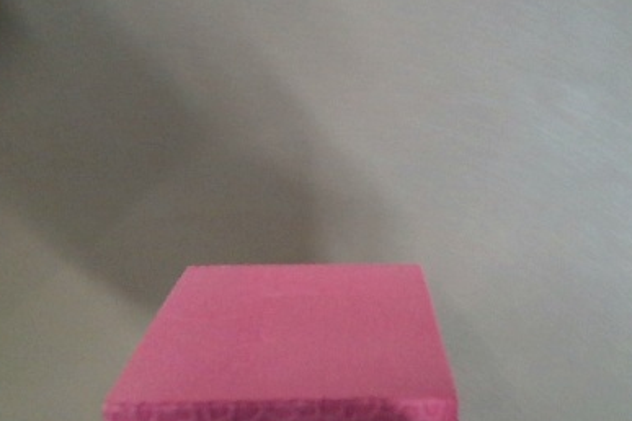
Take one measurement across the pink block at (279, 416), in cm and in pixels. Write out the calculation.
Actual size ≈ 5.7 cm
Opposite edges: (105, 416), (456, 416)
Apparent size = 456 - 105 = 351 px
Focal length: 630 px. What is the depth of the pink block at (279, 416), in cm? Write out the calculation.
Distance from the camera = focal length * actual size / apparent size = 630 * 5.7 / 351 = 10.2 cm
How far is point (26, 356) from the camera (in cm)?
23.4
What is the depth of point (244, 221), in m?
0.216
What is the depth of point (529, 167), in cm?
20.9
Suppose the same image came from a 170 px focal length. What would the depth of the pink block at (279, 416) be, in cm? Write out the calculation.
Distance from the camera = focal length * actual size / apparent size = 170 * 5.7 / 351 = 2.8 cm
